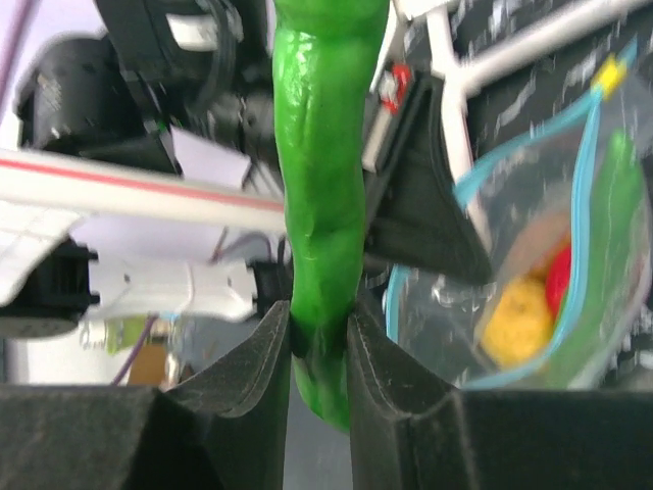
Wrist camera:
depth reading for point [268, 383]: 80 mm
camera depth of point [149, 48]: 198 mm
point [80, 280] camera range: 421 mm
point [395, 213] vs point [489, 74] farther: point [489, 74]
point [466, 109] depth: 499 mm
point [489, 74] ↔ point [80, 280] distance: 467 mm
